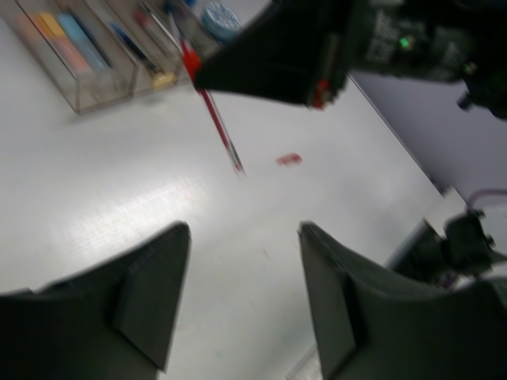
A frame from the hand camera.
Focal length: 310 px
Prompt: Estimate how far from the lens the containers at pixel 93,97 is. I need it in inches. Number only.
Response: 15.4

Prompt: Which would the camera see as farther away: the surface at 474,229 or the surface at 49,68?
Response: surface at 474,229

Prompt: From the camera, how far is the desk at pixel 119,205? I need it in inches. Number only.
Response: 14.5

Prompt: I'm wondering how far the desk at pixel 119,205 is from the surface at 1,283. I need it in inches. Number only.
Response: 5.1

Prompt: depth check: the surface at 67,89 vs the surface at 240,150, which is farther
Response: surface at 240,150

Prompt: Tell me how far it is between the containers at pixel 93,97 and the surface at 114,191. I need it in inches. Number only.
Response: 5.0

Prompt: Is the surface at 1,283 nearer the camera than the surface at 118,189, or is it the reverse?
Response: surface at 1,283

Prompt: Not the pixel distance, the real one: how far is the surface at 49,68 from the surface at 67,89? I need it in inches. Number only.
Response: 1.5

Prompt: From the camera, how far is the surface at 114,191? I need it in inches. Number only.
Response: 14.7

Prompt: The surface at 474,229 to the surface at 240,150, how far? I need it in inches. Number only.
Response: 14.9

